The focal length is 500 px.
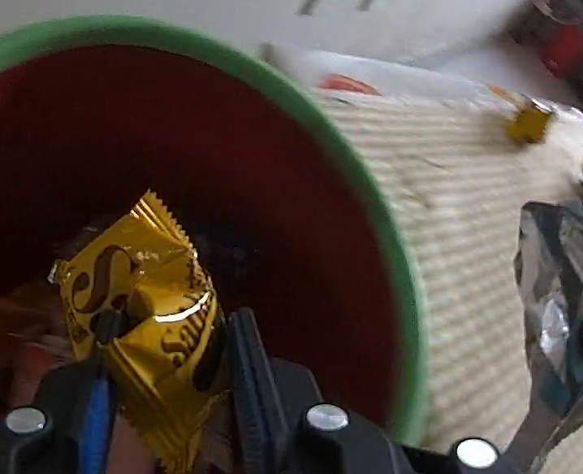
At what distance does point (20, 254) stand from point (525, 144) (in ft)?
1.458

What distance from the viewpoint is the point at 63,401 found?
0.077 m

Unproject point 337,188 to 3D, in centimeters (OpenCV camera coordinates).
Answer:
(2.3, -2.4, 24.9)

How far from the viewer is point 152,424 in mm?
102

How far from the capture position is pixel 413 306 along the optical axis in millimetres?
217

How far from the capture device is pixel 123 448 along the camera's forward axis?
0.808 feet

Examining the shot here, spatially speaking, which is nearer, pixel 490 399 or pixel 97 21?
pixel 97 21

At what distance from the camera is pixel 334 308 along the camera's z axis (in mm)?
257

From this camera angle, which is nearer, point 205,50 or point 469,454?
point 469,454

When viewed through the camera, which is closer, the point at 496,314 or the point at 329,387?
the point at 329,387

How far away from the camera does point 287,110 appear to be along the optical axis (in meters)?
0.242

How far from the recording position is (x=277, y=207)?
27.9 cm

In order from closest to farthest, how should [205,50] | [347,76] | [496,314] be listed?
[205,50]
[496,314]
[347,76]

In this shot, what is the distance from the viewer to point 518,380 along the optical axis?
0.273m

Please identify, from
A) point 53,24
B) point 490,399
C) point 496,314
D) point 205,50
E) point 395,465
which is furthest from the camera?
point 496,314

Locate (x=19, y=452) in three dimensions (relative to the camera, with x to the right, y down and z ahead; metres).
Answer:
(-0.038, 0.033, 0.061)

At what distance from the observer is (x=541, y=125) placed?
0.415m

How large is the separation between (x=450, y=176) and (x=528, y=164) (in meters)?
0.135

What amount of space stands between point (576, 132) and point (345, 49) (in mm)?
494

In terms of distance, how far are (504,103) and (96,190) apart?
15.86 inches

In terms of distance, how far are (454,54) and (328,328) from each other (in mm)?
1573

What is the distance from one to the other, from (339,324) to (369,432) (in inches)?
6.80

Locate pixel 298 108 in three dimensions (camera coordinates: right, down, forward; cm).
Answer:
(0.5, -6.3, 24.1)
